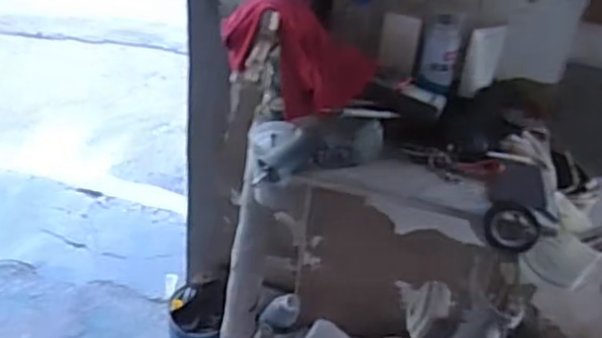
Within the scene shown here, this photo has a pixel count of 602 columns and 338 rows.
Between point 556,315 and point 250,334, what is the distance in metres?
0.691

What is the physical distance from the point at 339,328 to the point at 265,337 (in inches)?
6.83

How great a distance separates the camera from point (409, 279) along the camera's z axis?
153.4 centimetres

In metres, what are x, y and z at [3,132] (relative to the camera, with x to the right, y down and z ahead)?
(-1.088, -0.133, 2.546)

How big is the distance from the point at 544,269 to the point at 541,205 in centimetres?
11.0

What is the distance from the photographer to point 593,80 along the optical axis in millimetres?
1268

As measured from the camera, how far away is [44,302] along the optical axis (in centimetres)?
190.2

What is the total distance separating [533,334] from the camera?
1697mm

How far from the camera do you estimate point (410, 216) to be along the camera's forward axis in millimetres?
1429

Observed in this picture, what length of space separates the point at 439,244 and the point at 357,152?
0.493 meters

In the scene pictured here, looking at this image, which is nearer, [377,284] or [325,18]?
[325,18]

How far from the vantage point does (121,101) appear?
2.842 m

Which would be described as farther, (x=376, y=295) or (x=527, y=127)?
(x=376, y=295)

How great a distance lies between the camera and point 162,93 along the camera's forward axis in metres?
2.925

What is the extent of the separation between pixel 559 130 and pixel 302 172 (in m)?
0.531

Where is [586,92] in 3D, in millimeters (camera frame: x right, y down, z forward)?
(508, -138, 1283)

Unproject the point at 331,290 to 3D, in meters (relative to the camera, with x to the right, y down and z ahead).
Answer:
(0.065, 0.262, 1.576)

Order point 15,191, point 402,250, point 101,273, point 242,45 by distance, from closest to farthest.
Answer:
point 242,45 < point 402,250 < point 101,273 < point 15,191

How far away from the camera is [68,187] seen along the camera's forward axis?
2296mm

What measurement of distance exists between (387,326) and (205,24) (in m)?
0.748

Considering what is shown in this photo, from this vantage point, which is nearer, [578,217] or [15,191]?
[578,217]

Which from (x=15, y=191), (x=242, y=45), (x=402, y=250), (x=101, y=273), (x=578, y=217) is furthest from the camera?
(x=15, y=191)

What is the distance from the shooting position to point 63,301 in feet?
6.281
